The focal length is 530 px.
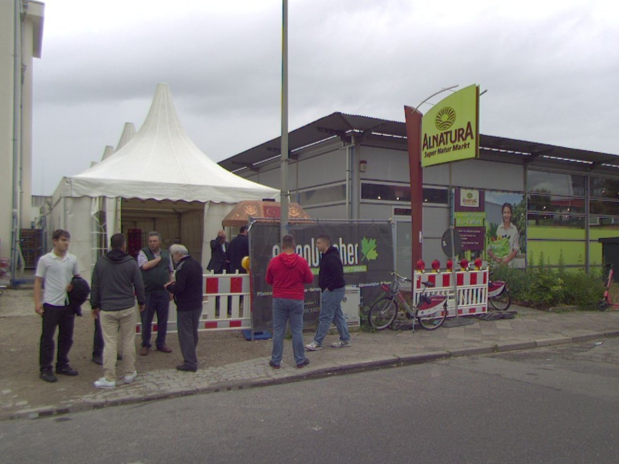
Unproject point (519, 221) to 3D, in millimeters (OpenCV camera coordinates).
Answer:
(7878, -369, 19424)

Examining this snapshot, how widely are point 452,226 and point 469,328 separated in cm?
836

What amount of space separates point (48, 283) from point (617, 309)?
40.3ft

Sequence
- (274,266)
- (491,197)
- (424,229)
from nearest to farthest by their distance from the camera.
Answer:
(274,266), (424,229), (491,197)

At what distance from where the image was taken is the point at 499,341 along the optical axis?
879cm

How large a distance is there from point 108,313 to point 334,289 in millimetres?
3292

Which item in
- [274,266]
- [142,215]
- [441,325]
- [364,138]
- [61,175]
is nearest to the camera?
[274,266]

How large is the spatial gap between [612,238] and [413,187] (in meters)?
9.42

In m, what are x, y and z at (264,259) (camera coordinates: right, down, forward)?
(-0.75, 0.45, 8.91)

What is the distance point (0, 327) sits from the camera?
8635 mm

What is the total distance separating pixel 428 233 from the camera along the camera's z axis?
1748 centimetres

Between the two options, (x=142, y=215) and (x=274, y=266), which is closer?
(x=274, y=266)

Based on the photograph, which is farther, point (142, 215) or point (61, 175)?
point (142, 215)

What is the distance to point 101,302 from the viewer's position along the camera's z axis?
6305mm

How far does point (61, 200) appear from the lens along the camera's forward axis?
10.9 meters

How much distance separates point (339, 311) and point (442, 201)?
409 inches

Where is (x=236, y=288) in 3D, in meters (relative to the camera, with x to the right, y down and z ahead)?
(-1.21, 0.90, 8.82)

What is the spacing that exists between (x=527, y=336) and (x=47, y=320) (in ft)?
24.9

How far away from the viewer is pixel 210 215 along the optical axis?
1238 centimetres

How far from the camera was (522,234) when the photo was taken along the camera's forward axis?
1954cm

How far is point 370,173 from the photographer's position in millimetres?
16394

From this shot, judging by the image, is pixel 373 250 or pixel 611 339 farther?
pixel 373 250

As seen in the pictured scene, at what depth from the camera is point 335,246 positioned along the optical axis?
824cm
